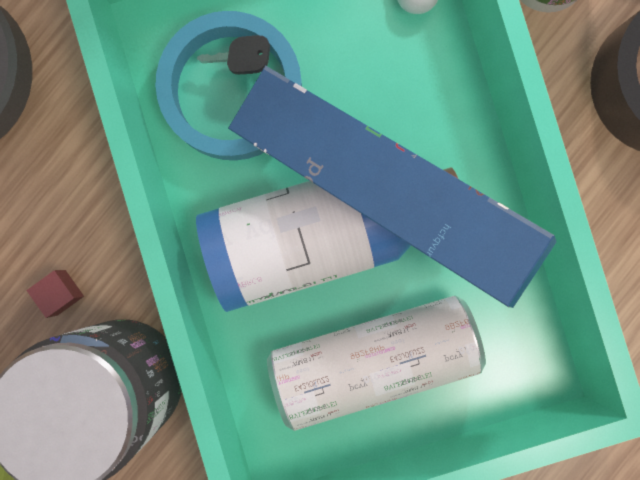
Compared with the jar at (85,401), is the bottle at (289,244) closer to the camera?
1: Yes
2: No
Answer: 2
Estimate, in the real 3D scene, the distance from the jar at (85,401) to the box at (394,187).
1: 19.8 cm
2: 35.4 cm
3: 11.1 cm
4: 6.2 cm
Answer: 1
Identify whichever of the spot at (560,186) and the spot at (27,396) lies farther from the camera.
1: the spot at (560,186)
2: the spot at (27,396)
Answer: 1
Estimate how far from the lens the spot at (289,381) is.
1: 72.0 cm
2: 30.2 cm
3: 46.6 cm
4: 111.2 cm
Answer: 3
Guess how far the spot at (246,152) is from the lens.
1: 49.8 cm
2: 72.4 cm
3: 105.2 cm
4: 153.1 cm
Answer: 1
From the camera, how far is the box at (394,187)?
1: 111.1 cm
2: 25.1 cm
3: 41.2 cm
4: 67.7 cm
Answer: 3
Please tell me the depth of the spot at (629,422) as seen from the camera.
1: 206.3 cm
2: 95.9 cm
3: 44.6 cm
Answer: 3
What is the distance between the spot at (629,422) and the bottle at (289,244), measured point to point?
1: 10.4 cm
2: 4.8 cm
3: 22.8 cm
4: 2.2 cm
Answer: 3
